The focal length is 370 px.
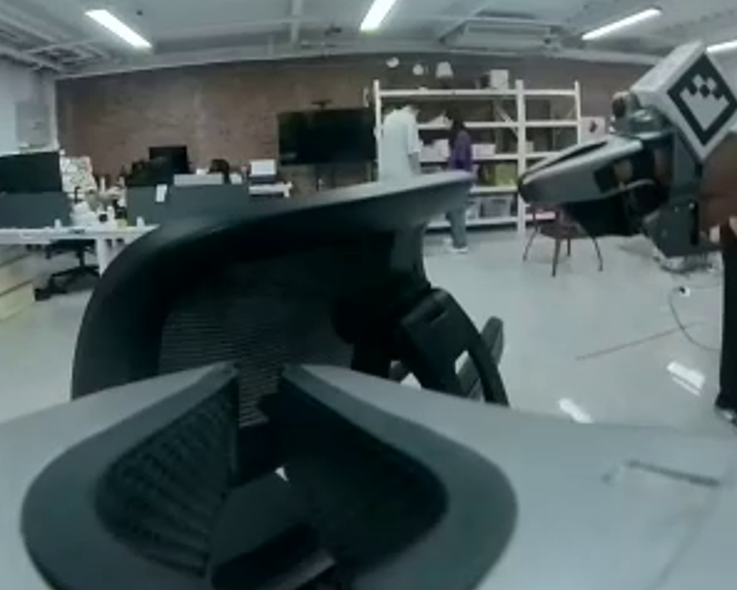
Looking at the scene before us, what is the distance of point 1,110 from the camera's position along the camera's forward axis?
9.133 ft

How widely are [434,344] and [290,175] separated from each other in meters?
4.657

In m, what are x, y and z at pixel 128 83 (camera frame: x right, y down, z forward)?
(-3.090, -2.708, 3.696)

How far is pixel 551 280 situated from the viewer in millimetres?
3403

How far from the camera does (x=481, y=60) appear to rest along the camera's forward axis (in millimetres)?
4640

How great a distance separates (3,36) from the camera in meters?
2.211

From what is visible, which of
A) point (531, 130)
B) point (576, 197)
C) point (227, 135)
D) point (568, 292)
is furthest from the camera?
point (531, 130)

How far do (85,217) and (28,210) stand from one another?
1.519 feet

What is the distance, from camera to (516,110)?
480.2cm

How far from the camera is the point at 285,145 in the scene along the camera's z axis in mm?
4382

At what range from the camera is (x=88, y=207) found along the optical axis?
206.3 centimetres

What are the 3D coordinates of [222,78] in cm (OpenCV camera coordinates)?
(-176.0, -272.9, 397.6)

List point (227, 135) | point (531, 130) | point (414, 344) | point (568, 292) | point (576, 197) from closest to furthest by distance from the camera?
point (414, 344), point (576, 197), point (568, 292), point (227, 135), point (531, 130)

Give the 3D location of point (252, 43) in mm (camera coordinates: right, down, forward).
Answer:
(-1327, -3150, 3870)

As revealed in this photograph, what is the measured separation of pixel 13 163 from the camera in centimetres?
176.3

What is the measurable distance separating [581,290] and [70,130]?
20.259 ft

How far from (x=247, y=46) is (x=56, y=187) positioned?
10.683 ft

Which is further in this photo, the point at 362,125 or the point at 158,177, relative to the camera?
the point at 362,125

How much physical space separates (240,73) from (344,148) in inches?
66.69

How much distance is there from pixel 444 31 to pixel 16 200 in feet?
17.178

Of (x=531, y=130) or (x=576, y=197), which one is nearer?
(x=576, y=197)

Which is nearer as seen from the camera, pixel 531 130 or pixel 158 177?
pixel 158 177

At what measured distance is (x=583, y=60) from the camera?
16.262 feet
